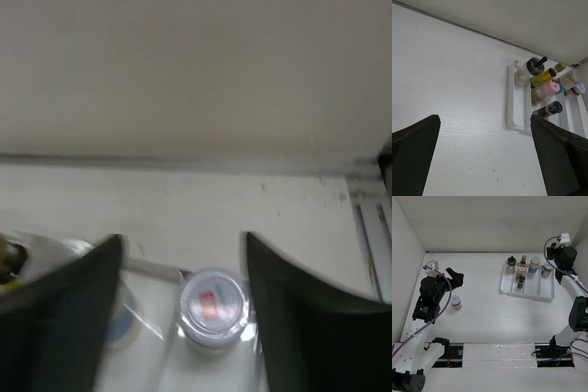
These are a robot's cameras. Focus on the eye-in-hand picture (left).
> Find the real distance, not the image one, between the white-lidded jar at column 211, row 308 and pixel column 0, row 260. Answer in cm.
16.4
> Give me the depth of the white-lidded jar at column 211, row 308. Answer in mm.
248
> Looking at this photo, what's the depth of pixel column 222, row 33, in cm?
31.4
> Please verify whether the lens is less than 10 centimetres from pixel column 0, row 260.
no
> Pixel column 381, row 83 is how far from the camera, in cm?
34.9
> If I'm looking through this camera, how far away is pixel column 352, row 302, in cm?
6.8
